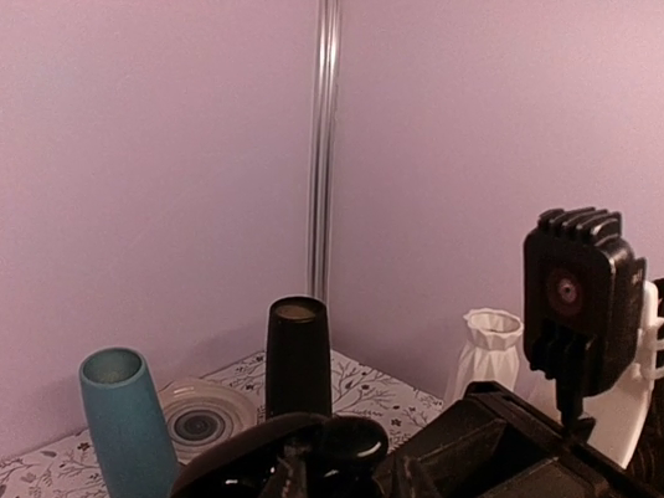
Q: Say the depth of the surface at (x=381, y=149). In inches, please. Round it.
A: ~29in
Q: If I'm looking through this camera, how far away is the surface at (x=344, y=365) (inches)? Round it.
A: ~31in
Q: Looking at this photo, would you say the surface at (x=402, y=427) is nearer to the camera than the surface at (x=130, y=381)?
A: nope
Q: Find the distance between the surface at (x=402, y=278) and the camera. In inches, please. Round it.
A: ~30in
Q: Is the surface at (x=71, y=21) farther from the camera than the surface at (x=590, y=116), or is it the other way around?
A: the surface at (x=590, y=116)
